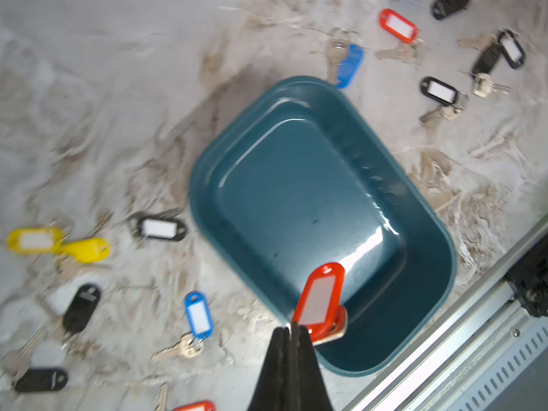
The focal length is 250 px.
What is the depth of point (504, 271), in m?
0.320
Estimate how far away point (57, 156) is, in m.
0.240
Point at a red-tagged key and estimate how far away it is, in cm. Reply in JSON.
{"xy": [392, 21], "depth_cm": 27.9}
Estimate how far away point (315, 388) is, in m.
0.064
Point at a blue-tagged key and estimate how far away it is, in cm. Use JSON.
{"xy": [196, 303], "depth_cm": 26.2}
